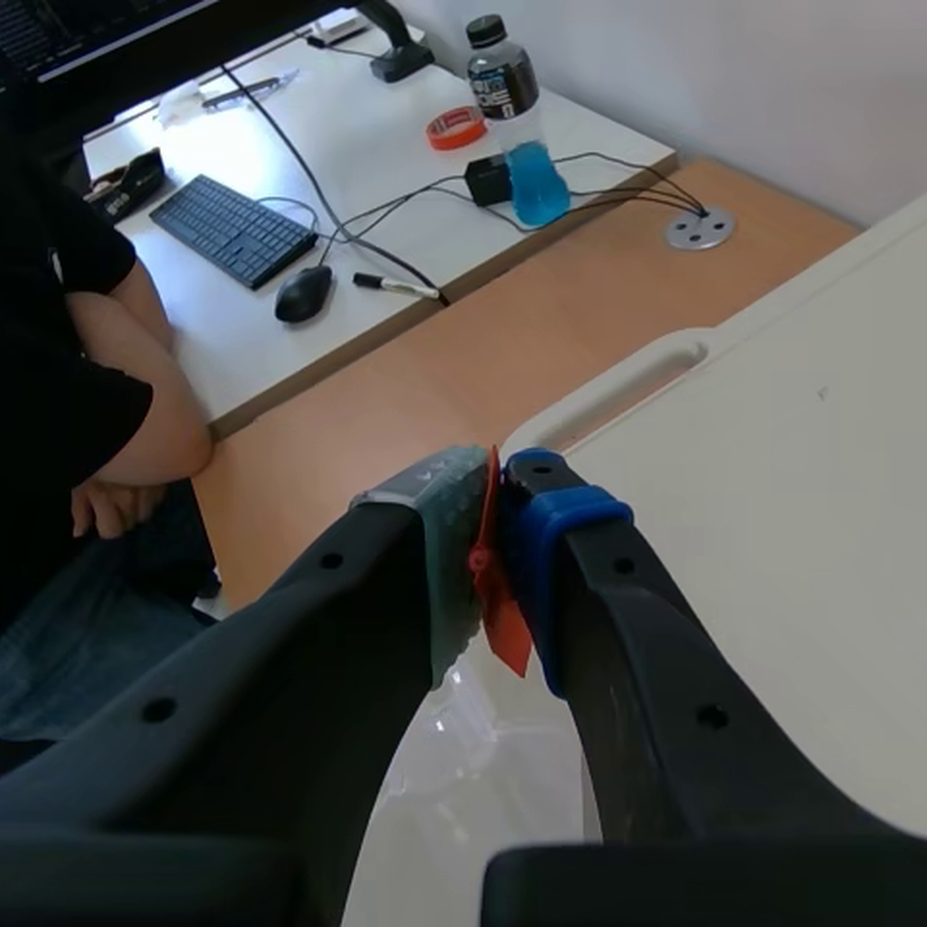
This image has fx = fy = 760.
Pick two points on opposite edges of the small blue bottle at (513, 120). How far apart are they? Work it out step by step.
Physical span ≈ 5.8 cm
Opposite edges: (490, 129), (539, 111)
Span in pixels = sqrt((539 - 490)^2 + (129 - 111)^2) = 52 px
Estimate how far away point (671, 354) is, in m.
0.40
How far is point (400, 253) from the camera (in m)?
0.94
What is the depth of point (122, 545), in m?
0.99
